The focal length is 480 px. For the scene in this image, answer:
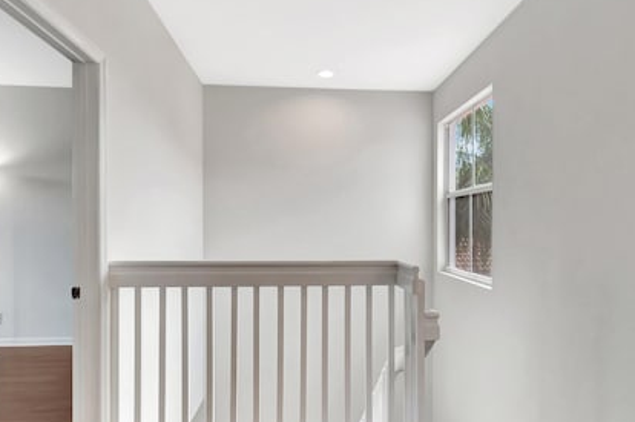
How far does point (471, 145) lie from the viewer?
385 centimetres

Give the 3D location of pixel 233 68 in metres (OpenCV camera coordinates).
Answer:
(-0.69, -1.19, 4.13)

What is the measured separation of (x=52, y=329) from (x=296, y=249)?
240cm

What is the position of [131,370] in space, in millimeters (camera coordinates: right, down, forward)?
(-963, 836, 2545)

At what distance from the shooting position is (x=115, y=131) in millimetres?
2364

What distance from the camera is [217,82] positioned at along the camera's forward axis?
4579 millimetres

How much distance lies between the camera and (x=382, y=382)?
14.8 feet

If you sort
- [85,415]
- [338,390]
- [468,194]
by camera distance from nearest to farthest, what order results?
[85,415] → [468,194] → [338,390]

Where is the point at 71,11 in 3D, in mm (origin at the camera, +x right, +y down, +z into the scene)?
(-935, -762, 1950)

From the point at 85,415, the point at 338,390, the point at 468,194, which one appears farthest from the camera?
the point at 338,390

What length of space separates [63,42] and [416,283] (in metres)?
1.64

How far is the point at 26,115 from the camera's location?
478 centimetres

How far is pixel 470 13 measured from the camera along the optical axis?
9.53 ft

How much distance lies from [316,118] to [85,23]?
2.78m

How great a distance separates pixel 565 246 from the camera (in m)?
2.23

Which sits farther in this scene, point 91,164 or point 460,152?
point 460,152

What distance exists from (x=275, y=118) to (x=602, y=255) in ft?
11.0

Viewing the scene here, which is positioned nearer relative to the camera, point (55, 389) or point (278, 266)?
point (278, 266)

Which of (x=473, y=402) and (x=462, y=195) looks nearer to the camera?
(x=473, y=402)

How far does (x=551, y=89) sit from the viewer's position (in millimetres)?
2397

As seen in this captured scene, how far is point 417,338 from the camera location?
189cm

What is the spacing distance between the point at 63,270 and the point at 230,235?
1.61 metres

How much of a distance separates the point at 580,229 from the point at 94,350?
2.21 m
